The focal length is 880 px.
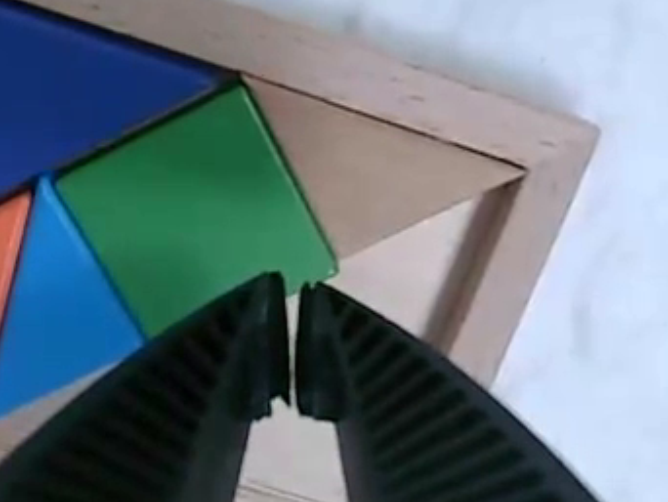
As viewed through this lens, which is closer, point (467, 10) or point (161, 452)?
point (161, 452)

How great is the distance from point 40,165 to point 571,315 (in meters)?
0.099

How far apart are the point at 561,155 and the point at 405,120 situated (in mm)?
27

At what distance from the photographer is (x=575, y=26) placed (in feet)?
0.501

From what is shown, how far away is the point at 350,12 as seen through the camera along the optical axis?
151mm

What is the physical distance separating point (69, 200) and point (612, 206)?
0.096m

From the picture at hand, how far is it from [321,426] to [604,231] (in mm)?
65

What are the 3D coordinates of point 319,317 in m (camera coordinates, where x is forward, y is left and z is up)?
(0.124, 0.002, -0.009)

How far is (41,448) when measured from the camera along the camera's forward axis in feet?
0.314

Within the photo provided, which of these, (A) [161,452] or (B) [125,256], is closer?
(A) [161,452]

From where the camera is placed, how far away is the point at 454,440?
9.9cm

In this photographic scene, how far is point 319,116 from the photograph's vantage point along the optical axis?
148 mm

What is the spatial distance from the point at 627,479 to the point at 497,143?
0.245ft

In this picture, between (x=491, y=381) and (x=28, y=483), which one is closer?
(x=28, y=483)

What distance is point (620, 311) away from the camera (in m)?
0.168

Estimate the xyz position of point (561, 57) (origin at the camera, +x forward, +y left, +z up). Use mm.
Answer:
(154, -40, 34)

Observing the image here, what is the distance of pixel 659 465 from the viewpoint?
0.178 meters

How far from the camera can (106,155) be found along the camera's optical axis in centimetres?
14.7

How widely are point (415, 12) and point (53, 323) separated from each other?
0.083 m

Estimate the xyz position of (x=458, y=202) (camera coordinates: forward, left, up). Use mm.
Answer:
(153, -21, 8)

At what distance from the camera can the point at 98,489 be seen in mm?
92
